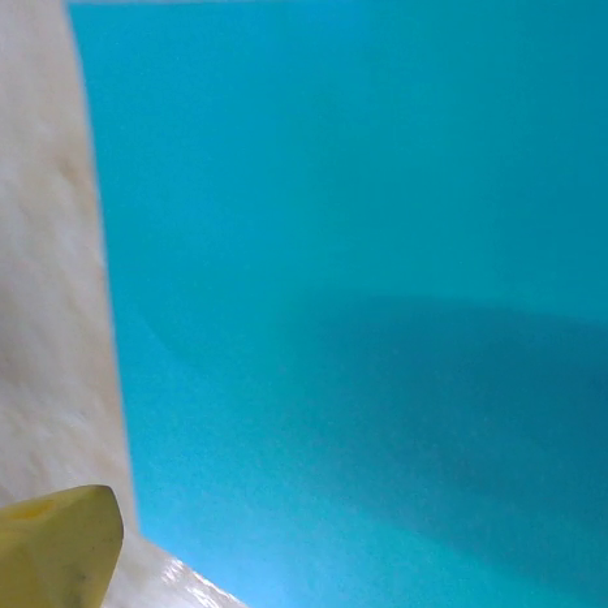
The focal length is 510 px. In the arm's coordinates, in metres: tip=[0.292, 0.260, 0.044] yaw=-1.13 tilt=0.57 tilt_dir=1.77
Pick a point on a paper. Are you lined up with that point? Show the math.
Paper: pixel (435, 261)
Spot straight below the gripper: (449, 428)
Gap right in the image ≈ -0.005 m
Gap up in the image ≈ 0.039 m
Image right, in the arm's axes = (cos(yaw), sin(yaw)) = (cos(-1.13), sin(-1.13)) = (0.427, -0.904)
Image up, in the arm's axes = (-sin(yaw), cos(yaw)) = (0.904, 0.427)
Move = gap right × image right + gap up × image up = -0.005 × (0.427, -0.904) + 0.039 × (0.904, 0.427) = (0.033, 0.021) m
Target = tip + move = (0.292, 0.260) + (0.033, 0.021) = (0.325, 0.281) m
Length of the move = √(0.033² + 0.021²) = 0.039 m
Lined up (within 0.02 m)? 0.039 ≥ 0.02, so no
